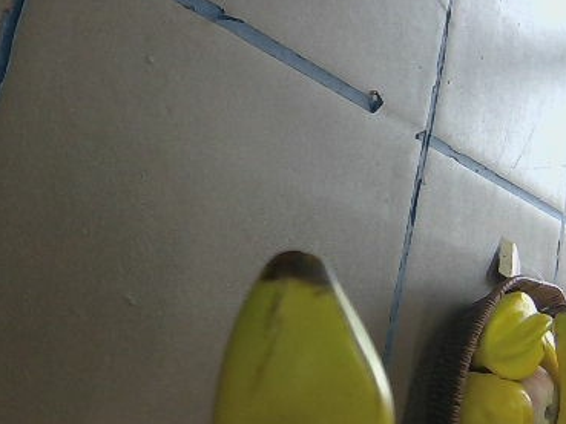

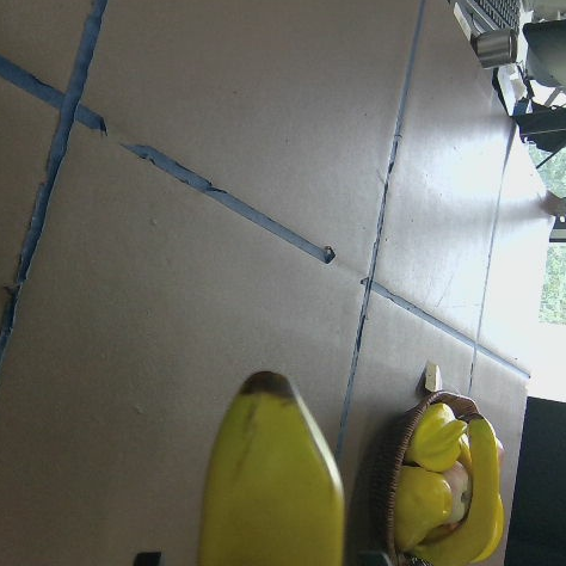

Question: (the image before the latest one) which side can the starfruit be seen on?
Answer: right

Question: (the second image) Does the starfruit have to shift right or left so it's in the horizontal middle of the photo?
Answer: left

